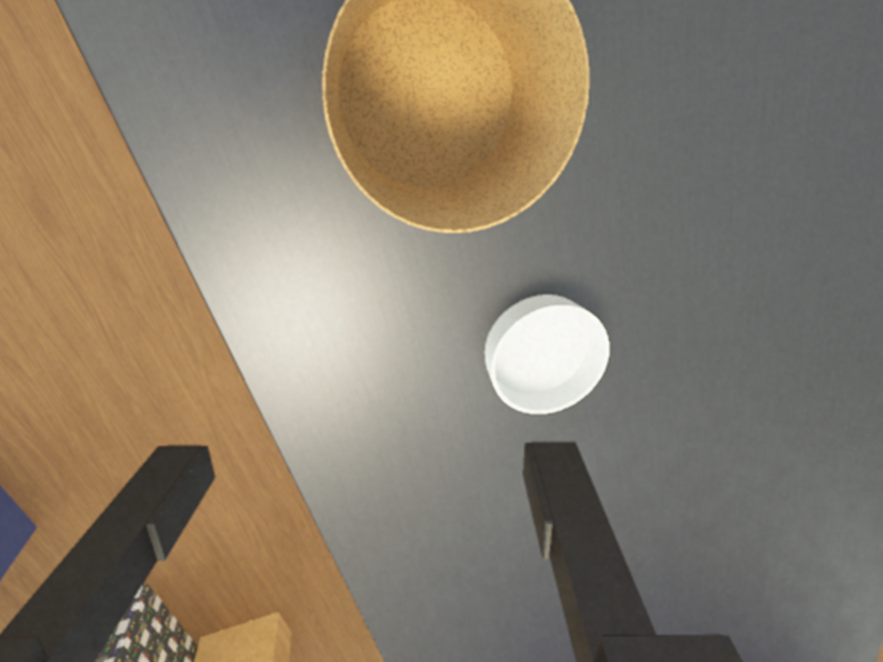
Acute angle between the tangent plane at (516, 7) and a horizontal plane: 86°
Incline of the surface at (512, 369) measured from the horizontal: 0°
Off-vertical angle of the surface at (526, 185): 3°
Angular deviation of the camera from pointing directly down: 29°
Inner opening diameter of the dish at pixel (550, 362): 9cm
